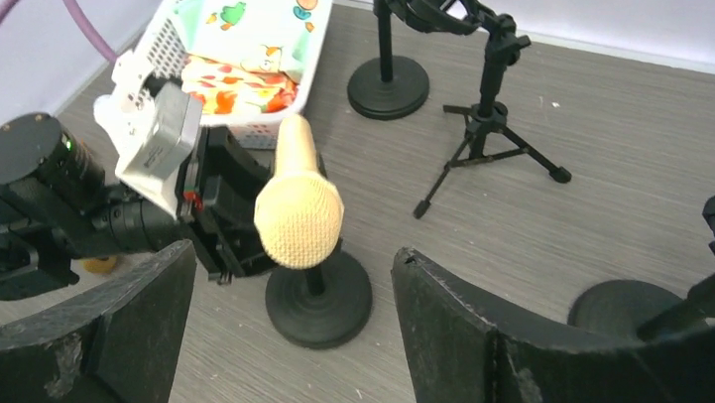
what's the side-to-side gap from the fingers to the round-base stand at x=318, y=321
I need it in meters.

right 0.022m

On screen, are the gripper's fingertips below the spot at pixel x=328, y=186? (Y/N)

Y

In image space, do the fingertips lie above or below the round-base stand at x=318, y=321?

above

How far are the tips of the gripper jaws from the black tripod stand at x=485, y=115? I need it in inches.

around 14.1in

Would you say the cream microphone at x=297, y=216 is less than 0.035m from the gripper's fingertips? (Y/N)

N

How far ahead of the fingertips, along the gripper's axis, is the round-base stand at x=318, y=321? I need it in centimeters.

around 10.6cm

